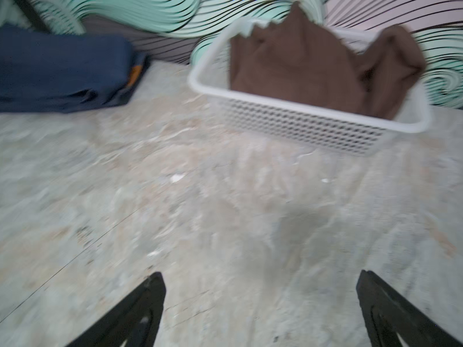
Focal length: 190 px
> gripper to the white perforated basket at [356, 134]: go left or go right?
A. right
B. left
A
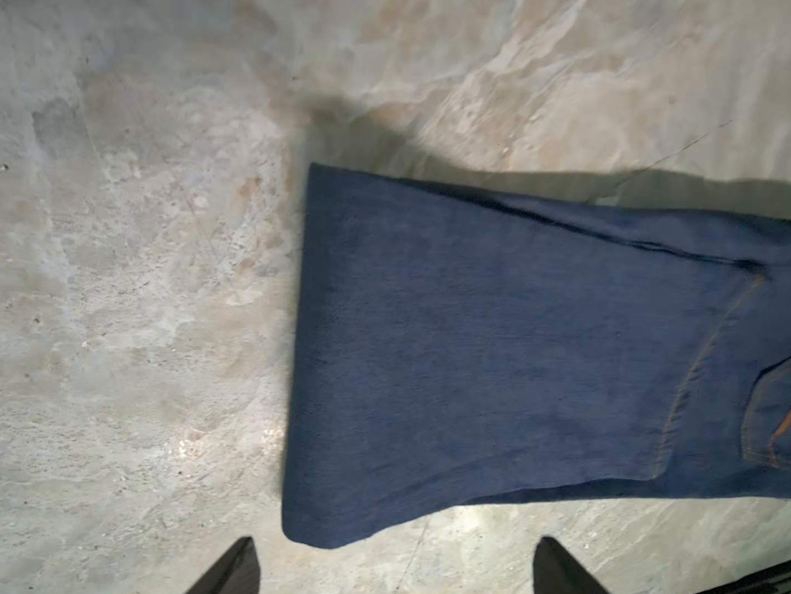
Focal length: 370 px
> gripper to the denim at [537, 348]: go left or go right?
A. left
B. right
B
